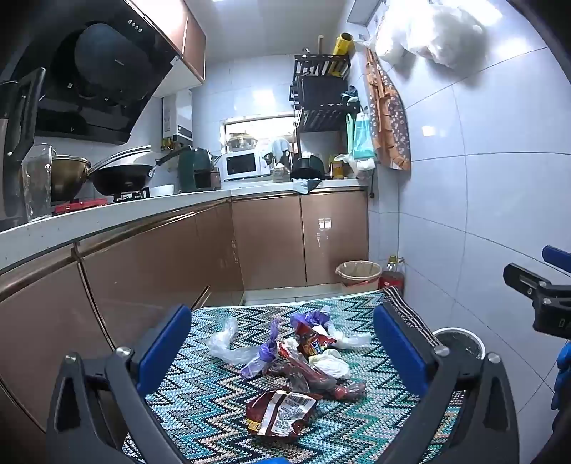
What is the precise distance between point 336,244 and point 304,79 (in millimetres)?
1216

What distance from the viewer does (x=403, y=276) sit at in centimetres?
119.5

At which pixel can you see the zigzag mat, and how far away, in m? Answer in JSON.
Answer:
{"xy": [221, 403], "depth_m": 0.281}

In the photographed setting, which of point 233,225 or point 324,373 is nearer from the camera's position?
point 324,373

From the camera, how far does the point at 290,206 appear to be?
139.2 cm

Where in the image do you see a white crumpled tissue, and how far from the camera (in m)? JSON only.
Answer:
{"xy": [329, 363], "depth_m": 0.323}

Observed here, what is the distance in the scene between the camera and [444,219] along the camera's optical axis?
780 mm

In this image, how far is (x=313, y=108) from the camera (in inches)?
48.55

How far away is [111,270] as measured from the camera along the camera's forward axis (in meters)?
0.338

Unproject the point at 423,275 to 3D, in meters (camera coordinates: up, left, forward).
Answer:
(-0.186, -0.750, 0.987)

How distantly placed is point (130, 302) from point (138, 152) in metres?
0.447

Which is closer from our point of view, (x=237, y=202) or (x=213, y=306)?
(x=213, y=306)

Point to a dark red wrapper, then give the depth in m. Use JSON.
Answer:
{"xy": [314, 382], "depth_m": 0.289}

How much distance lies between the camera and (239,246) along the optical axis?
1.458 metres

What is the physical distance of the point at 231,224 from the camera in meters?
1.356

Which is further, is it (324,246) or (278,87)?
(278,87)

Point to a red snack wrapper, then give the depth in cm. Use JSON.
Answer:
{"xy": [280, 412], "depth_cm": 24.8}

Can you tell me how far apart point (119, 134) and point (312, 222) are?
130.6 cm

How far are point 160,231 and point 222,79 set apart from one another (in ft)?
6.260

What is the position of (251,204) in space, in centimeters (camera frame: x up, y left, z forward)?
(23.3, 20.0, 139.1)

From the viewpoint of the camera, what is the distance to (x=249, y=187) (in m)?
1.367

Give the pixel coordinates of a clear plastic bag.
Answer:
[224, 338]
